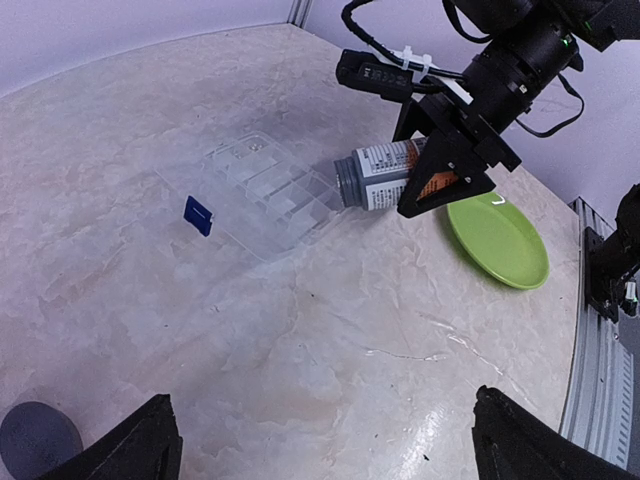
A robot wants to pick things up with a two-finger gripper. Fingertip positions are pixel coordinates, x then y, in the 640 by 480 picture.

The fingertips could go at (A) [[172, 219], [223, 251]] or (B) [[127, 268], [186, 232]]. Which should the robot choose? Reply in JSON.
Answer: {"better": "A", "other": "finger_hits_object"}

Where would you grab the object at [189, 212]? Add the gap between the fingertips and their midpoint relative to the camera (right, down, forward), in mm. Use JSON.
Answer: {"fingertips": [[174, 211], [223, 258]], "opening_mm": 59, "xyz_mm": [-92, -5, 254]}

